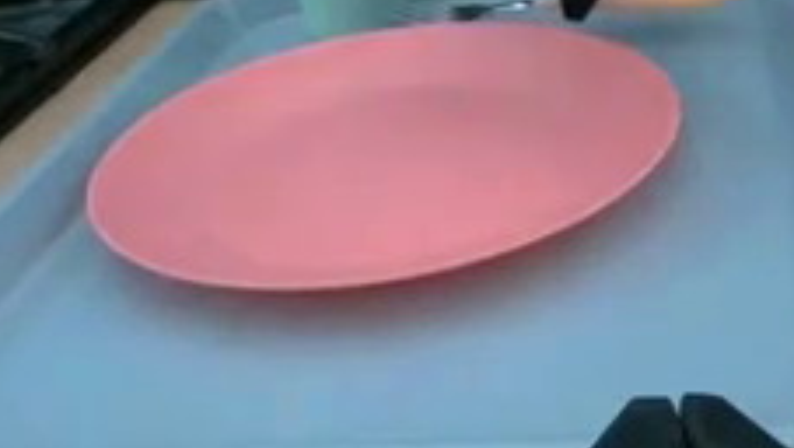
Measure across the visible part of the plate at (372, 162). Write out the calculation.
Real size: about 23.9 cm
Edges: (89, 199), (682, 114)
Size in the image = sqrt((682 - 89)^2 + (199 - 114)^2) = 599 px
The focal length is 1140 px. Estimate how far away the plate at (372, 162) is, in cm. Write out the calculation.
Distance = focal length * real size / size in the image = 1140 * 23.9 / 599 = 45.5 cm
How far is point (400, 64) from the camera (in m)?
0.57
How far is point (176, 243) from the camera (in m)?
0.43
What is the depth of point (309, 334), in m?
0.39
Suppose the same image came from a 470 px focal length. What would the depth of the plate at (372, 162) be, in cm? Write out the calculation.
Distance = focal length * real size / size in the image = 470 * 23.9 / 599 = 18.8 cm
